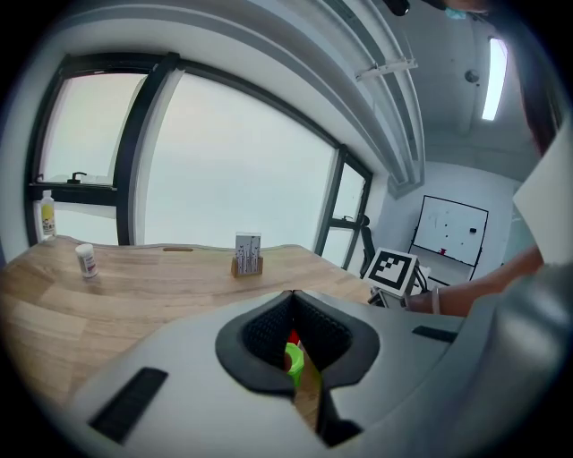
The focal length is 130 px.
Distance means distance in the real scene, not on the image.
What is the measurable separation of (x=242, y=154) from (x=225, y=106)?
355 mm

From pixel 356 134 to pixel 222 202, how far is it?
1.299 m

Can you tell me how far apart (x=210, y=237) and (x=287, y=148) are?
91.2 cm

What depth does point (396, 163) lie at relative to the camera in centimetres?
165.8

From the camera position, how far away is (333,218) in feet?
5.202

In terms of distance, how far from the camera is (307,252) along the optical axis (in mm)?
786

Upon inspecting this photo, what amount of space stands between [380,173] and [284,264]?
6.960 feet

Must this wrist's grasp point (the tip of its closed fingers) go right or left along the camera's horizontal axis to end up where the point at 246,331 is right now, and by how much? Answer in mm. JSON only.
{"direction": "left", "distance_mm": 29}

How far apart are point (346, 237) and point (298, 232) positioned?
101.2cm

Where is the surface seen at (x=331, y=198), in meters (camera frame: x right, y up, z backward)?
(0.475, 0.300, -1.420)

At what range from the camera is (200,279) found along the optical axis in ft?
1.119

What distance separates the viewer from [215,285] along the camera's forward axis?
33.6 cm

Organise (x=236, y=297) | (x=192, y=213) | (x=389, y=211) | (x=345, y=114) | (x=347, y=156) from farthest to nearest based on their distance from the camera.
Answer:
(x=389, y=211) → (x=347, y=156) → (x=345, y=114) → (x=192, y=213) → (x=236, y=297)

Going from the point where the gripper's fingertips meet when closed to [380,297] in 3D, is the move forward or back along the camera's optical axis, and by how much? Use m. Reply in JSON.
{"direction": "forward", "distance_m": 0.047}

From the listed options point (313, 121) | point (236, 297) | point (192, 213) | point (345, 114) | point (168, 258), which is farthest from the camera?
point (313, 121)

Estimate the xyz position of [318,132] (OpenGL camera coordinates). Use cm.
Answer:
(28.5, 87.9, -111.6)

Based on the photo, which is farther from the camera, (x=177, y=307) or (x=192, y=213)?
(x=192, y=213)

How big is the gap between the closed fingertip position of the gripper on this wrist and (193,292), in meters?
0.327

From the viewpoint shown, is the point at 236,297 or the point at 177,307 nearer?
the point at 177,307

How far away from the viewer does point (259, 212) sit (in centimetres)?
103.5

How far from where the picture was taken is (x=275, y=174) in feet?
3.386

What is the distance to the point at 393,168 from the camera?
72.26 inches

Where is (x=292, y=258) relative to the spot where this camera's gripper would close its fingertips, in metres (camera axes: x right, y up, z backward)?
(0.013, -0.110, -0.555)

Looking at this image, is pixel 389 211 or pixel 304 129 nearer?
pixel 304 129

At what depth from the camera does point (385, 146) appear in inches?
53.26

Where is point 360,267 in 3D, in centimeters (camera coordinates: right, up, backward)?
(115.2, -66.4, -195.9)

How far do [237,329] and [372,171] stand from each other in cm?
240.7
